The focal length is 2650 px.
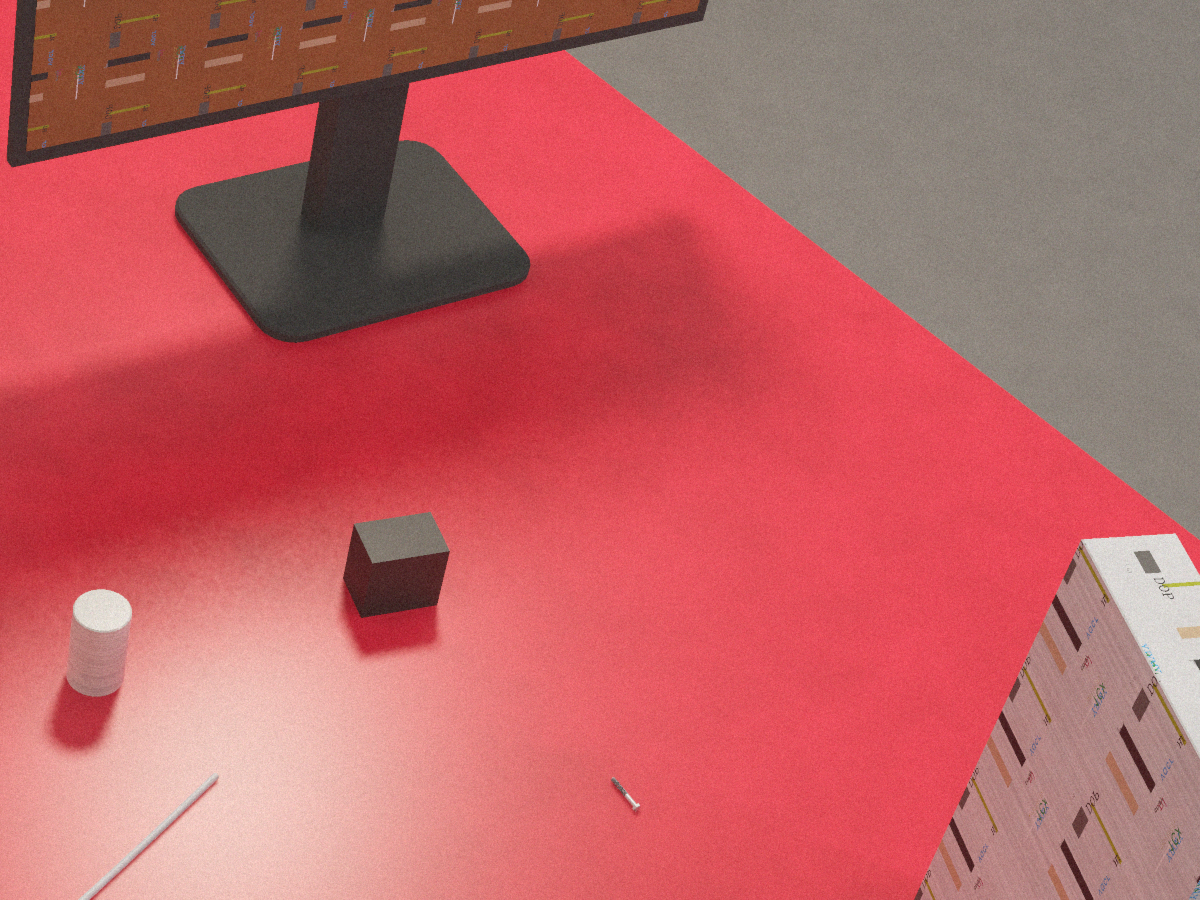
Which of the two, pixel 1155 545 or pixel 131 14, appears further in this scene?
pixel 131 14

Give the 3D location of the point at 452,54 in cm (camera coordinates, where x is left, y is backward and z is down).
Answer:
(10.2, -183.1, -27.3)

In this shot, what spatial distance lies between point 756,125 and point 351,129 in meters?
1.785

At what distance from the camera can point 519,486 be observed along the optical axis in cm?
176.2

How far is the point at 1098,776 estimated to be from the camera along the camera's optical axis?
134.4 centimetres

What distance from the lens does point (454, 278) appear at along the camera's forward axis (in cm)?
188.9

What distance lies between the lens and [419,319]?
1.864 metres

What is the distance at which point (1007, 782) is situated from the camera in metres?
1.437

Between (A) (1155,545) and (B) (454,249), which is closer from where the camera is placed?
(A) (1155,545)

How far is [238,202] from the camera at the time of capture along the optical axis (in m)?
1.901

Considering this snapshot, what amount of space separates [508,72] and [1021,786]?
88.6 centimetres

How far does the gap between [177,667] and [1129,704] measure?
0.583 meters

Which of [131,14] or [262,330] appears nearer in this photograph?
[131,14]

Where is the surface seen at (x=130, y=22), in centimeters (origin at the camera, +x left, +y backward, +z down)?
(29.2, -164.7, -26.6)

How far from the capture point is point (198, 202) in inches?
74.49

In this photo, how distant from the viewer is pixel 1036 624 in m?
1.767

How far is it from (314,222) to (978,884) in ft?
2.342
